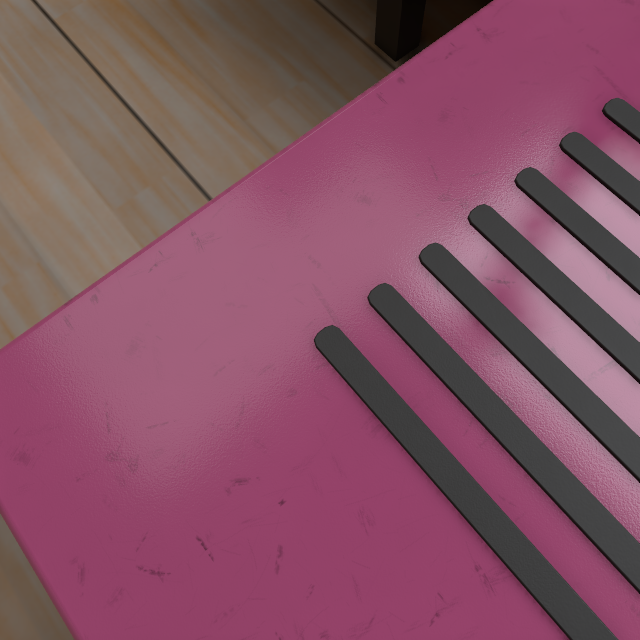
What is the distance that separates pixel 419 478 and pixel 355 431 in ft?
0.093

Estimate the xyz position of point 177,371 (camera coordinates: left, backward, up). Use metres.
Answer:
(0.056, -0.224, -0.020)

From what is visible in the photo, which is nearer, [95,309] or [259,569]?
[259,569]

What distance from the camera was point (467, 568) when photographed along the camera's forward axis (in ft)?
0.643

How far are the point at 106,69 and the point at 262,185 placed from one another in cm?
99.6

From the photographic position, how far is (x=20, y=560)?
787 millimetres

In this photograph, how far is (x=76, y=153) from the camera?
101.4cm

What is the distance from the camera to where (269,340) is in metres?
0.227

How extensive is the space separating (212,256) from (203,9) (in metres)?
1.067

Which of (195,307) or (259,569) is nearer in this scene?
(259,569)

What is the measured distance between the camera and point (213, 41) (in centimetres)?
108.9

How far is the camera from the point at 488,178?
0.814 ft

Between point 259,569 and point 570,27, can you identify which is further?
point 570,27

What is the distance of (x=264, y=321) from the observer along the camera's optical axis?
0.230 m

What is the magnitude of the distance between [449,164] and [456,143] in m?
0.012

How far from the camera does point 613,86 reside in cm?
26.2

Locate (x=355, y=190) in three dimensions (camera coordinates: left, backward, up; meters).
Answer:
(-0.015, -0.249, 0.056)

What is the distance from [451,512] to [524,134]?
0.544 ft

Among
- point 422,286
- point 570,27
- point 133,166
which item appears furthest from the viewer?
point 133,166

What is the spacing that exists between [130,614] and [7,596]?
73.1 cm

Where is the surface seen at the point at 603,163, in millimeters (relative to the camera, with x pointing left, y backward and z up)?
(-122, -246, 67)

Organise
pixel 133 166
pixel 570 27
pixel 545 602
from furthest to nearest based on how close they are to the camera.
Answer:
pixel 133 166 > pixel 570 27 > pixel 545 602

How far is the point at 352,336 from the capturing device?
0.226m
